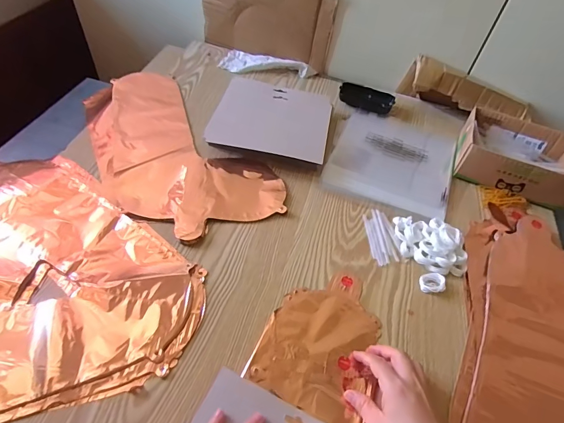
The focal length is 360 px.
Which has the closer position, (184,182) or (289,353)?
(289,353)

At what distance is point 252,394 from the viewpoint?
38.7 cm

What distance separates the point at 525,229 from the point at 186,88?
646 mm

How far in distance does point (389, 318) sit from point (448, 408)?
11.2 cm

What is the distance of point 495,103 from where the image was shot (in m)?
0.721

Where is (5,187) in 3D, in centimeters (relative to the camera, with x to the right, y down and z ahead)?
(-39.4, -3.4, 51.7)

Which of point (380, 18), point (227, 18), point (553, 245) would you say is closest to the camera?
point (553, 245)

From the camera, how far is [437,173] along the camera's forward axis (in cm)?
62.6

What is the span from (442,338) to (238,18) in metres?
0.734

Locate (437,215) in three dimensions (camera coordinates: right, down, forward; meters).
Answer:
(0.243, 0.007, 0.565)

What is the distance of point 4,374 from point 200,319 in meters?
0.201

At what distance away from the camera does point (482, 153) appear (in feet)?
1.941

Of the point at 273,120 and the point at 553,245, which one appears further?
the point at 273,120

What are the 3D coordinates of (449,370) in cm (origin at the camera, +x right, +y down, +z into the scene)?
(19.6, 18.6, 42.4)

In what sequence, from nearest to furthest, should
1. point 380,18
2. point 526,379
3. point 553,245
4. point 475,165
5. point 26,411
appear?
point 26,411 < point 526,379 < point 553,245 < point 475,165 < point 380,18

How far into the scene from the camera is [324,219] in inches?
21.67

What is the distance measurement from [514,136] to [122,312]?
697 millimetres

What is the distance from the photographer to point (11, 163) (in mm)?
561

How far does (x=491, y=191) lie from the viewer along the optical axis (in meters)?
0.614

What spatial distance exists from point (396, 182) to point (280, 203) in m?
0.210

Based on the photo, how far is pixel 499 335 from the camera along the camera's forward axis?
0.453 m

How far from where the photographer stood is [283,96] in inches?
27.11

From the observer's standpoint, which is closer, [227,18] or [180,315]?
[180,315]
